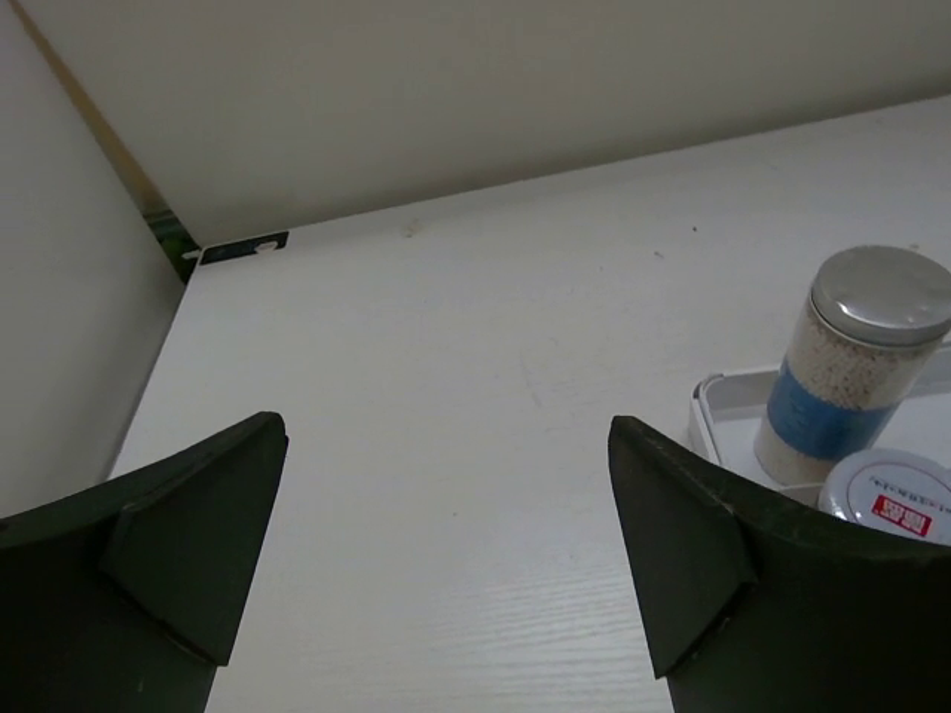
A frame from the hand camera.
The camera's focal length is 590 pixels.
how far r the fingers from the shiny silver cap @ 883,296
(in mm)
230 mm
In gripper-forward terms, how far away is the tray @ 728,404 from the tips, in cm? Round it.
15 cm
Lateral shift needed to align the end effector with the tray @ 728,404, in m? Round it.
Right by 0.19 m
